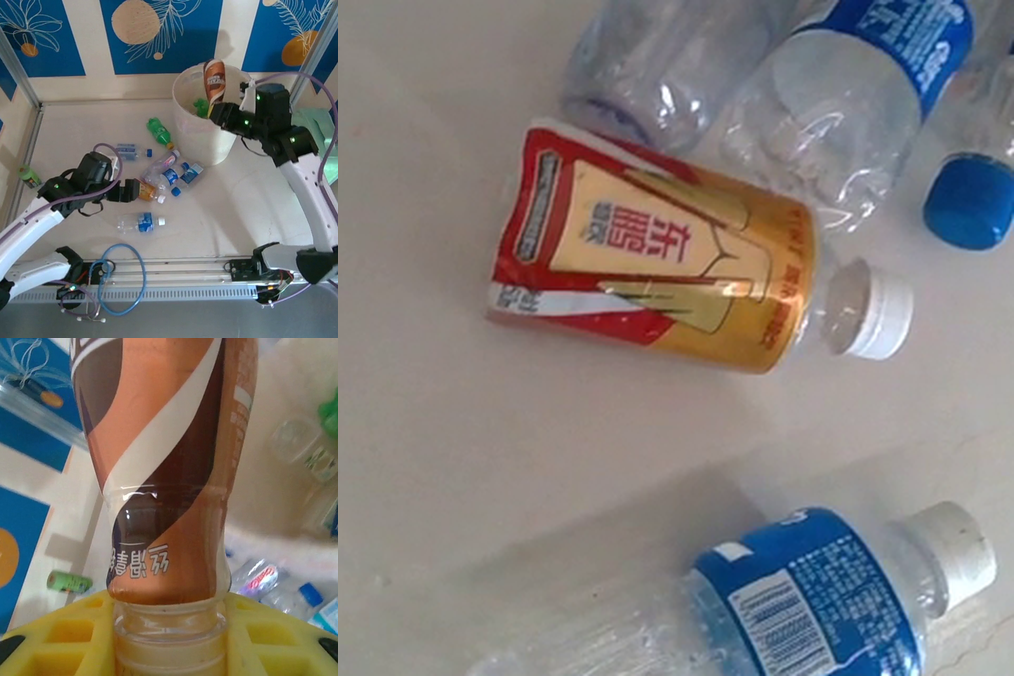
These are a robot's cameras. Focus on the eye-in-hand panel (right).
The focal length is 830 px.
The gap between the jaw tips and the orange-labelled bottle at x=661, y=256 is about 5.7 in.
